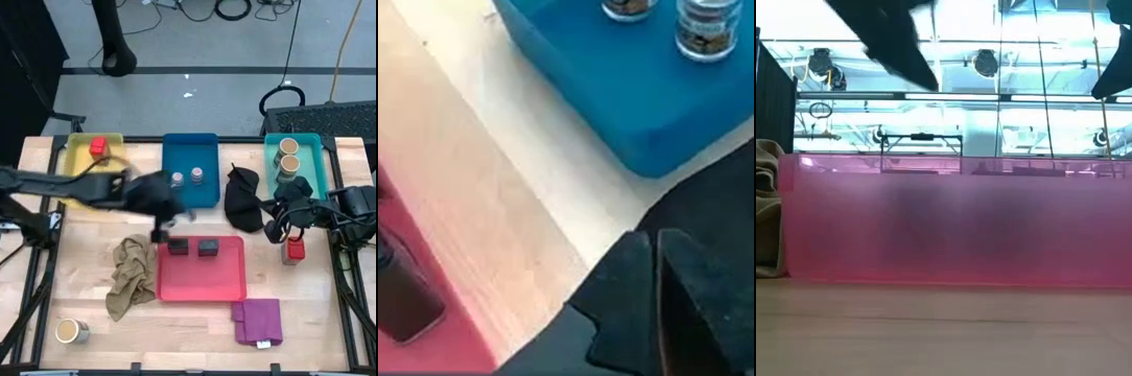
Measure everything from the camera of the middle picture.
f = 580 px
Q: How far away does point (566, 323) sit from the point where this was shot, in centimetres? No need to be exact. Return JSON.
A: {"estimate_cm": 7}
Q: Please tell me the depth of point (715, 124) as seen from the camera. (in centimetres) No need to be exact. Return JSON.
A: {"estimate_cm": 32}
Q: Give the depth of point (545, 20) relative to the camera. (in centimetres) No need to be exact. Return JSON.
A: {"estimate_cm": 41}
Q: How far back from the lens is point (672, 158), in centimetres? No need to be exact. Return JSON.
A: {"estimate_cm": 32}
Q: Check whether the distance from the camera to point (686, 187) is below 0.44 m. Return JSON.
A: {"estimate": true}
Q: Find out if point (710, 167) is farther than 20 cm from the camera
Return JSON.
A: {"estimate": true}
